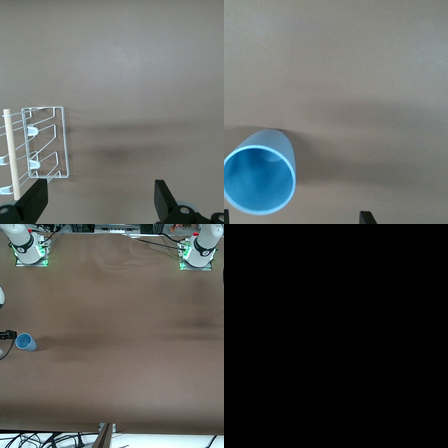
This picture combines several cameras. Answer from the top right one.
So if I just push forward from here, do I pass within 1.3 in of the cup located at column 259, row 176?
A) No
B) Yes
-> A
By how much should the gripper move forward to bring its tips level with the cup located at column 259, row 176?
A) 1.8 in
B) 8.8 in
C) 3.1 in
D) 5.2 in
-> D
